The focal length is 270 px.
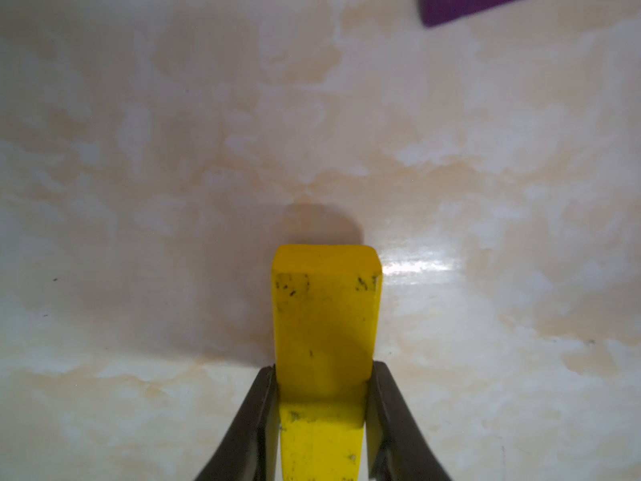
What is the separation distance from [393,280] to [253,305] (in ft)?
0.157

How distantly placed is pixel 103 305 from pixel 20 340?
0.113 feet

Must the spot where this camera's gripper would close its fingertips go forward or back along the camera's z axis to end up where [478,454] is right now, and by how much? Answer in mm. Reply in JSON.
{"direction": "forward", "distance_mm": 38}

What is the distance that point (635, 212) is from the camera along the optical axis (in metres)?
0.086

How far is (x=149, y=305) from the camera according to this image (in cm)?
9.0

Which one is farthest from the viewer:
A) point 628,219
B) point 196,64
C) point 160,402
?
point 160,402

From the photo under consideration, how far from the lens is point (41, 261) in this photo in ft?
0.267

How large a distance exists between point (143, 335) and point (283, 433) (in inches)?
2.27

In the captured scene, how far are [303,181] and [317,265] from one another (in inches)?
0.90

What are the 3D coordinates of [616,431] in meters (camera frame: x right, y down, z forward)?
(0.142, 0.086, 0.133)

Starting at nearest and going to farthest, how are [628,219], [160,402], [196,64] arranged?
[196,64] < [628,219] < [160,402]

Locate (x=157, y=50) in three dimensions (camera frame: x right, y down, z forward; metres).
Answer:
(-0.038, -0.042, 0.061)

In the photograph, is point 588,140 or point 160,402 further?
point 160,402

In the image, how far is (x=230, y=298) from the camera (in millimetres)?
90

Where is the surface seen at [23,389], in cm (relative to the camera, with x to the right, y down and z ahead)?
(-11.2, 5.3, 10.2)

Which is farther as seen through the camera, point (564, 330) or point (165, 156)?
point (564, 330)

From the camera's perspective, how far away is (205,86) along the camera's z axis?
0.065 m

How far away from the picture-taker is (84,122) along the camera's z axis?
0.066 meters

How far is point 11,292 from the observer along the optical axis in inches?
3.35

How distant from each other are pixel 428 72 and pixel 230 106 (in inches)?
2.00

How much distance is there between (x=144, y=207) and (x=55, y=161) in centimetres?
2.4

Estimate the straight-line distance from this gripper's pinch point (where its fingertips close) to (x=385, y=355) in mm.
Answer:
28

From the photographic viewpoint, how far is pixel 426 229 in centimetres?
8.4

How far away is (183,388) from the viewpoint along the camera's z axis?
10.6 cm

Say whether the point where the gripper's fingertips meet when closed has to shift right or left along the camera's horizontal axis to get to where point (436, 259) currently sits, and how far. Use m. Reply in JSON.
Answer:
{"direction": "right", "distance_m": 0.039}

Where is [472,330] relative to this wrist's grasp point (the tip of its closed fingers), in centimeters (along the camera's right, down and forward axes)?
(5.8, -1.5, 0.6)
